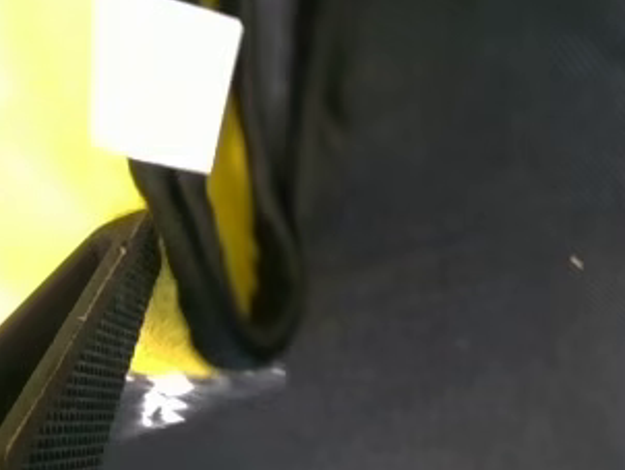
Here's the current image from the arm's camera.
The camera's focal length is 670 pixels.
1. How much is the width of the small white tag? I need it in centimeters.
Around 2.7 cm, I'd say.
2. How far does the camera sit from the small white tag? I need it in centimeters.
Its depth is about 13.8 cm.
